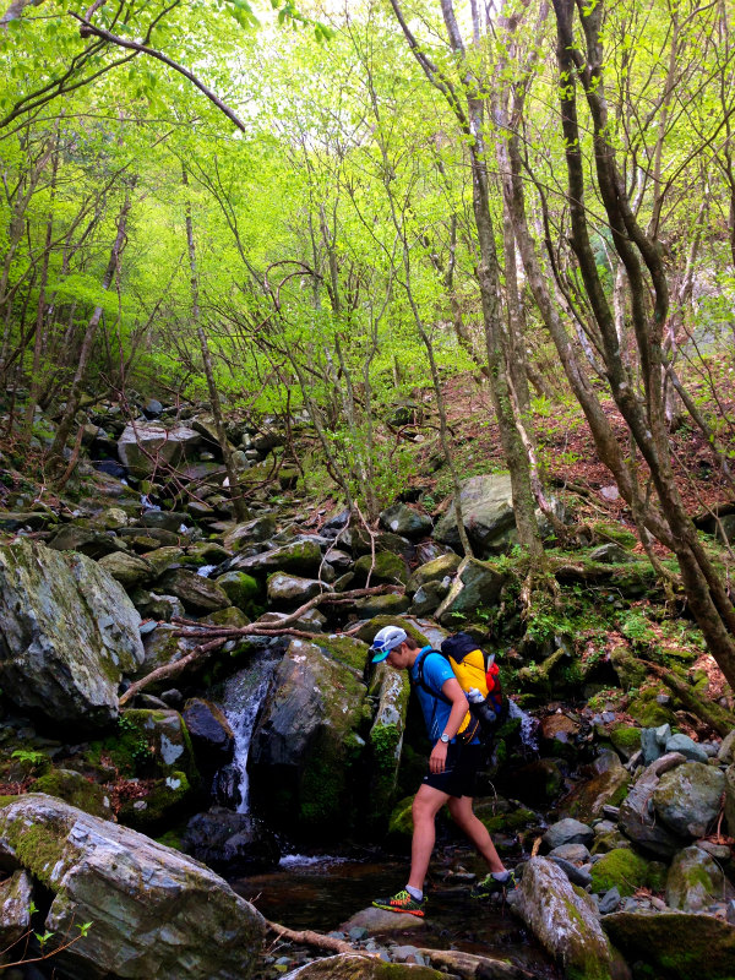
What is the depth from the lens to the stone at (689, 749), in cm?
536.3
